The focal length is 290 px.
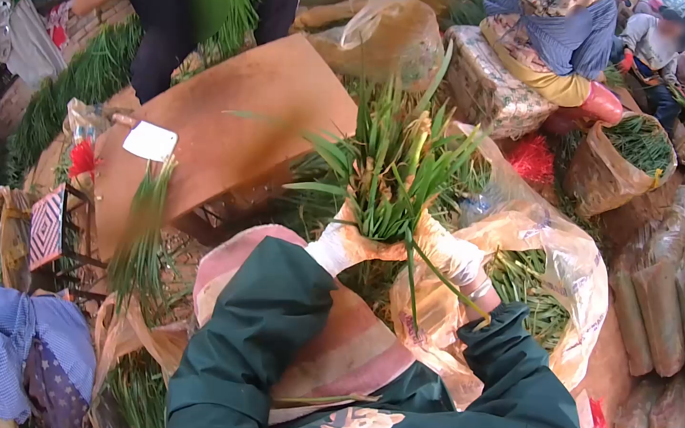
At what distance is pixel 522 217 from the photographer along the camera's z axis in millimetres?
469

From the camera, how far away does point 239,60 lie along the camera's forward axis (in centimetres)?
68.1

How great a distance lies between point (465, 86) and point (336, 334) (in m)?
1.036

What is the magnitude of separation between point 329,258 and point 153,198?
0.402 meters

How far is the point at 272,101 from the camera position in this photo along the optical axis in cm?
61.5

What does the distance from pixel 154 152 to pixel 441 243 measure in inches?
25.03

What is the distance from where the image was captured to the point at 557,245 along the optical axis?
17.17 inches

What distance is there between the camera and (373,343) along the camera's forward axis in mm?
424

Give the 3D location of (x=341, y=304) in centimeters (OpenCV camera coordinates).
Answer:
(-0.1, 14.1, 44.3)

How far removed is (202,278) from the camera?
1.453 feet

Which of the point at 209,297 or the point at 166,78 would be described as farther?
the point at 166,78

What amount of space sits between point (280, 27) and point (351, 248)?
2.949 feet

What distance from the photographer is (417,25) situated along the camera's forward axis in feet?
2.689

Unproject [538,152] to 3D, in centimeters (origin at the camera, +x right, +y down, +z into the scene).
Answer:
(80.2, -27.0, 99.2)

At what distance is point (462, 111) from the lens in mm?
1110

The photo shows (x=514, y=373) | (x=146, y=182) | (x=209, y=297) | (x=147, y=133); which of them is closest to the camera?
(x=514, y=373)

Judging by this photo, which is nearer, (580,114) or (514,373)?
(514,373)

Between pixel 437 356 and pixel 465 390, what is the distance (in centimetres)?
14.6

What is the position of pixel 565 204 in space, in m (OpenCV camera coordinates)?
(0.912, -0.059, 0.947)

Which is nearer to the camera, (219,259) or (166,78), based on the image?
(219,259)

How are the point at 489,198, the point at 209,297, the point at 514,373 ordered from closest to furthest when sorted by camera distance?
1. the point at 514,373
2. the point at 209,297
3. the point at 489,198

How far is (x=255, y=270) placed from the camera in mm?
361

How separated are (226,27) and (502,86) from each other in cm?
91.5
